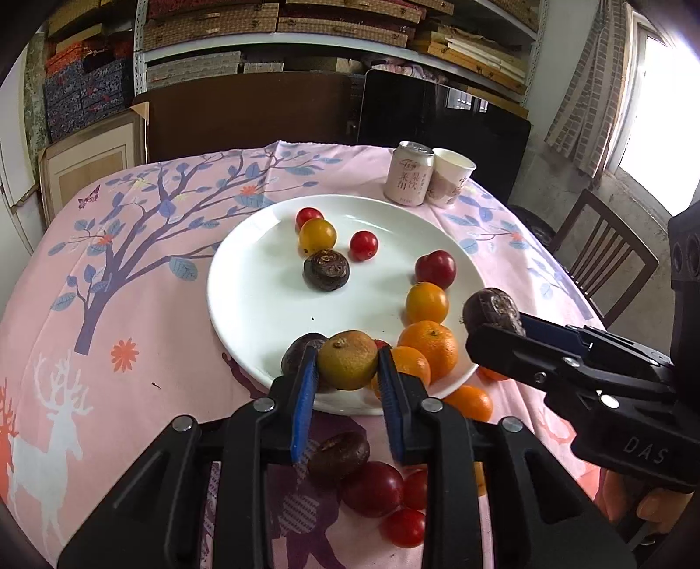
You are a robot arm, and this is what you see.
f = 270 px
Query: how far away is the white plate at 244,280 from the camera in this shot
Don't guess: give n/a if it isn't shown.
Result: Looks like 231 mm.
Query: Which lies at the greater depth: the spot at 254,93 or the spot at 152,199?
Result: The spot at 254,93 is deeper.
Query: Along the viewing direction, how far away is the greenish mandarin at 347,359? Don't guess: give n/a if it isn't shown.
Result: It's roughly 107 mm from the lens.
